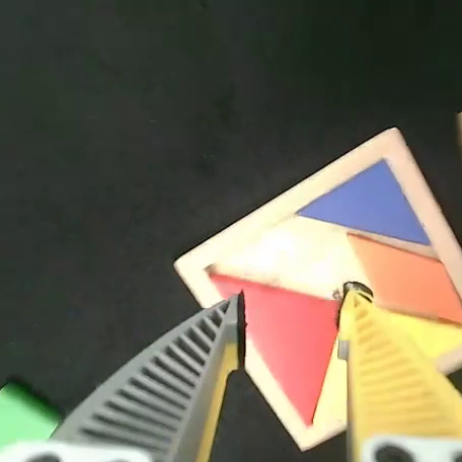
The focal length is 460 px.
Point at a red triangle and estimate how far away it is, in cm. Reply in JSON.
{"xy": [291, 324], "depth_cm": 22.9}
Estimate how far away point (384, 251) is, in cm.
21.8
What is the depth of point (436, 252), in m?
0.22
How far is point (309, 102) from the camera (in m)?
0.20
